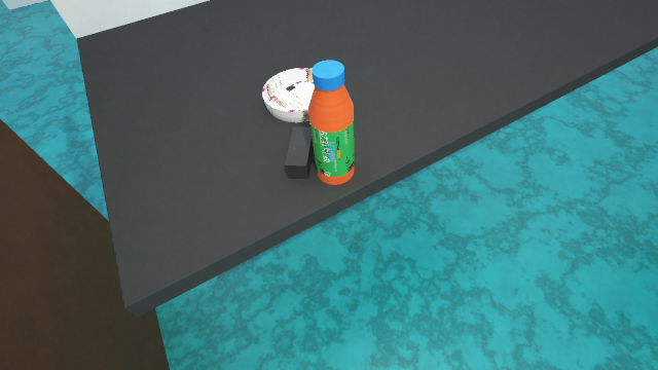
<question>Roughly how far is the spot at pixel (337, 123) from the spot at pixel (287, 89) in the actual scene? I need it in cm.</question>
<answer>23</answer>
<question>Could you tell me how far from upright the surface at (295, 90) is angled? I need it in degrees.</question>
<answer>90</answer>
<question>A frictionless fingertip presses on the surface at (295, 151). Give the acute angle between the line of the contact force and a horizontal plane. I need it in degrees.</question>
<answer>90</answer>
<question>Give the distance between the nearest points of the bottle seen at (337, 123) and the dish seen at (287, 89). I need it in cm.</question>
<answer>8</answer>
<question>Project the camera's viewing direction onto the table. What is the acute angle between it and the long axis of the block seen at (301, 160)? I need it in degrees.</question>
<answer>10</answer>
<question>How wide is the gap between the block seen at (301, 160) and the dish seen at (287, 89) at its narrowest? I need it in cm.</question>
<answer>3</answer>
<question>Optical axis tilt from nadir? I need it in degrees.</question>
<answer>39</answer>
